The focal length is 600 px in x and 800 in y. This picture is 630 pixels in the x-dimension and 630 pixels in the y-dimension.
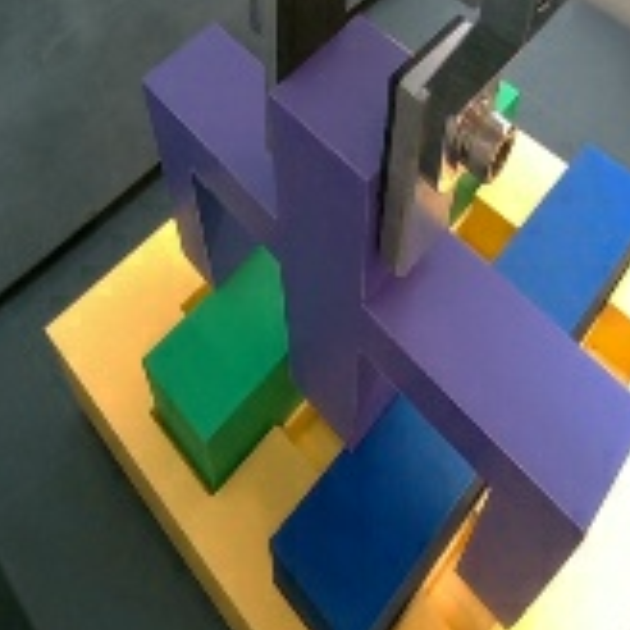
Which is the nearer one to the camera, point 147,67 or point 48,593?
point 48,593

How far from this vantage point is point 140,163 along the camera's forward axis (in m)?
0.372

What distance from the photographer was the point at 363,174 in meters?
0.124

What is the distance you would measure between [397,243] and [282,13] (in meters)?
0.045

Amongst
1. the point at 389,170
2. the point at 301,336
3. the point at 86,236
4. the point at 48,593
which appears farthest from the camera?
the point at 86,236

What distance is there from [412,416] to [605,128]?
27.8 centimetres

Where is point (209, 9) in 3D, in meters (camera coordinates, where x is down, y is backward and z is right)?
(-0.151, -0.393, -0.069)

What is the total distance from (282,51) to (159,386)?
117 mm

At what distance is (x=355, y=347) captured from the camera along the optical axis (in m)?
0.165

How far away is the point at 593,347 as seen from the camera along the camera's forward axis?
28.7 cm

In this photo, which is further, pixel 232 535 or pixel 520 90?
pixel 520 90

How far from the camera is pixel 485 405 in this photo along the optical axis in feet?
0.459

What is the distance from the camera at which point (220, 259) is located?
234 mm

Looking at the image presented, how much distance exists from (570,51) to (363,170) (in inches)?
15.18

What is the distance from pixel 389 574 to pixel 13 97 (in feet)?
0.936

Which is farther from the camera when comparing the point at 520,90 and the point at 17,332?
the point at 520,90

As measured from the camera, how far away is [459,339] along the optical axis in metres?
0.148

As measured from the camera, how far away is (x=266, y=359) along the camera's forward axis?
22.4 cm

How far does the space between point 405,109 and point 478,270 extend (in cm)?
5.6

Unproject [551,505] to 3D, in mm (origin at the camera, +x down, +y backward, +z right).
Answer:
(31, -131, 51)

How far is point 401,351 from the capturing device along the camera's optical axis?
0.486ft

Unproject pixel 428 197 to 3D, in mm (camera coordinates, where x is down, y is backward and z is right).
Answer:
(-19, -128, 24)

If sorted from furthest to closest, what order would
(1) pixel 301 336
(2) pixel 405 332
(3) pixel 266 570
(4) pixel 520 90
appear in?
(4) pixel 520 90 → (3) pixel 266 570 → (1) pixel 301 336 → (2) pixel 405 332
